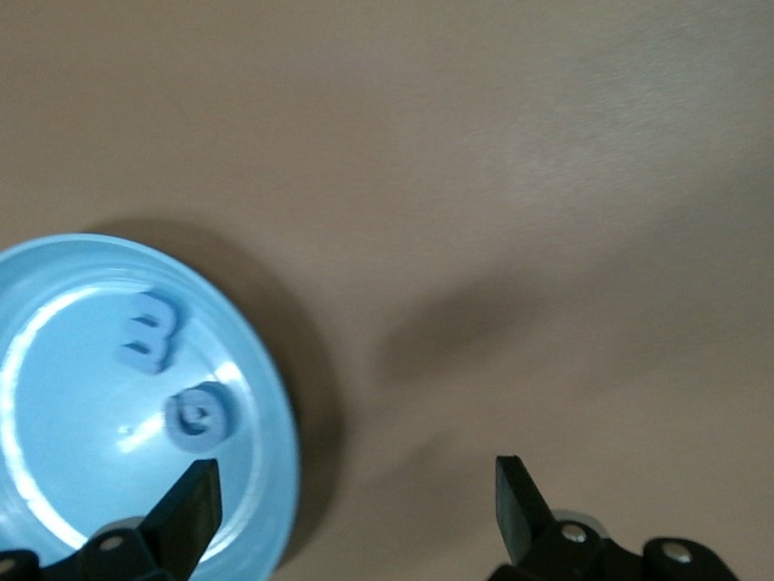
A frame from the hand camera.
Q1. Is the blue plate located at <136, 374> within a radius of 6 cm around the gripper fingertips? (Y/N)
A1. N.

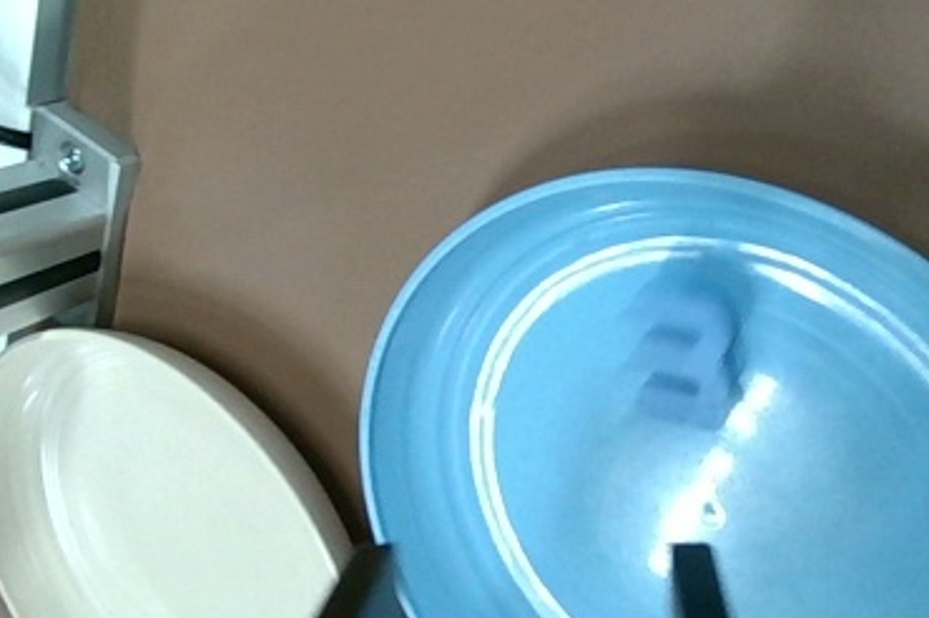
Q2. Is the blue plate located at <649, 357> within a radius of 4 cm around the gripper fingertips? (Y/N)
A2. N.

